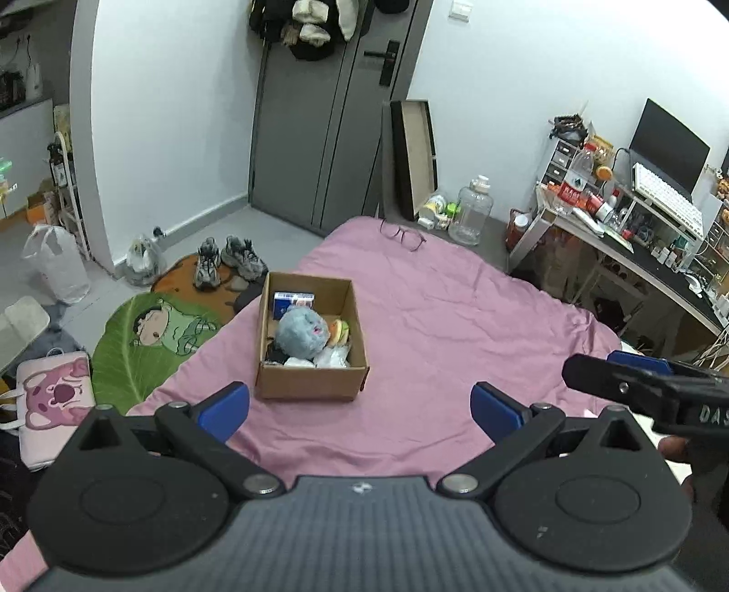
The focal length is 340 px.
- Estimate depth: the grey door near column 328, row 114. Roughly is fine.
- It's roughly 54in from the lens.
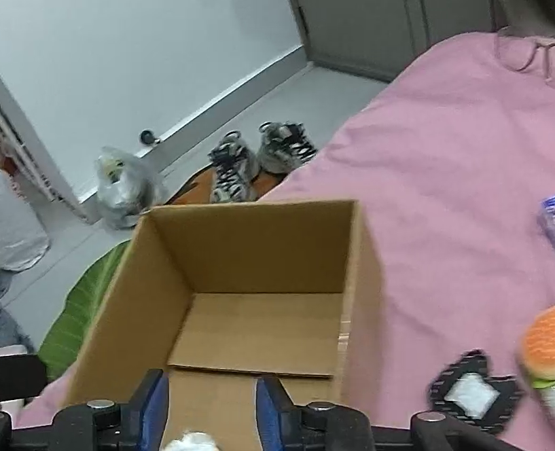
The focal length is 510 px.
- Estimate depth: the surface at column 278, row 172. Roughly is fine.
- It's roughly 49in from the lens.
